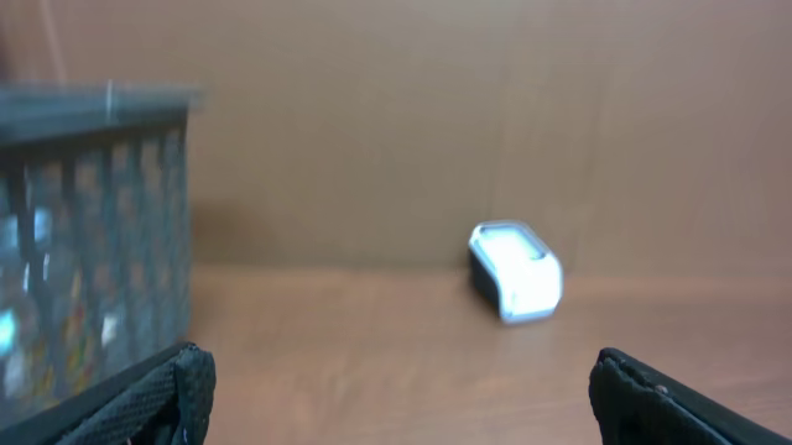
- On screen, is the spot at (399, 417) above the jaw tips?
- No
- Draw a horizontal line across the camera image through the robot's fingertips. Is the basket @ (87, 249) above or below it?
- Above
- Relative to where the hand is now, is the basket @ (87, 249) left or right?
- Left
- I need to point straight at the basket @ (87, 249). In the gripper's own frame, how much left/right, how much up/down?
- 19.9 centimeters left, 5.6 centimeters down
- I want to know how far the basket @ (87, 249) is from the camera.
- Approx. 25.6 centimeters
